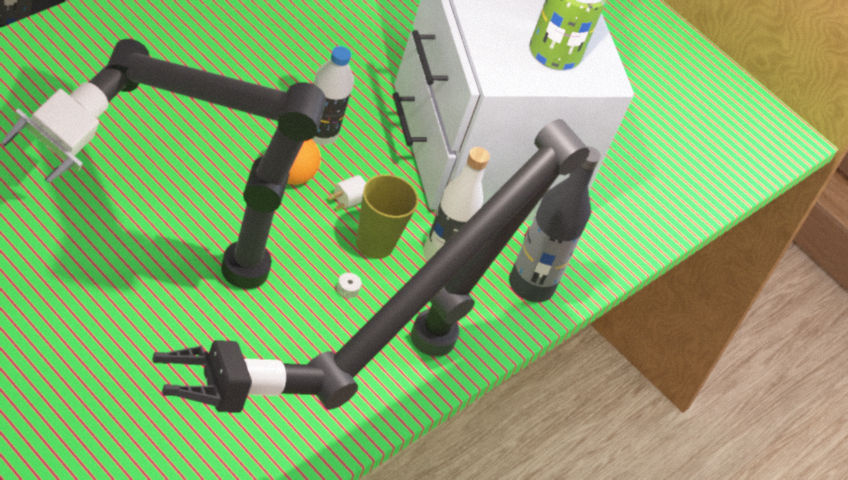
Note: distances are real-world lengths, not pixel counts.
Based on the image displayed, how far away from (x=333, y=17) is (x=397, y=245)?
507 mm

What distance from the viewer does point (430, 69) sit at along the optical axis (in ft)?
8.881

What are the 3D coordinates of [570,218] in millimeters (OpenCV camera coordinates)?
(214, -31, 2525)

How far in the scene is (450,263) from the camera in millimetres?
2283

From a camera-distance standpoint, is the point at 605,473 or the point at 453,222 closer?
the point at 453,222

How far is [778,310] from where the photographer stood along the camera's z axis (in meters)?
3.933

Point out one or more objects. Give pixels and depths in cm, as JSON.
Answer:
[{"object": "gear", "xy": [349, 285], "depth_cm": 257.9}, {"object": "charger", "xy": [348, 192], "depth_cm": 267.8}]

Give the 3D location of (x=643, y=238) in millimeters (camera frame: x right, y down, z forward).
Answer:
(357, -2, 2812)

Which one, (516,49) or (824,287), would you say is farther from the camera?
(824,287)

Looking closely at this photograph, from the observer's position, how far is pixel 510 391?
3.602 meters

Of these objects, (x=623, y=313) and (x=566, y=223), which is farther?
(x=623, y=313)

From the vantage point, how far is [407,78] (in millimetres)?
2818

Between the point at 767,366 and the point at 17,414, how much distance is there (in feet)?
6.505

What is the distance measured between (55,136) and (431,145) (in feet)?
1.930

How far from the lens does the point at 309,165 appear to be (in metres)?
2.663

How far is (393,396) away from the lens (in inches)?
98.03

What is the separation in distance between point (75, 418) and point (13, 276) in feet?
0.837

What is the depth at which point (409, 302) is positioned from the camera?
226.7 centimetres
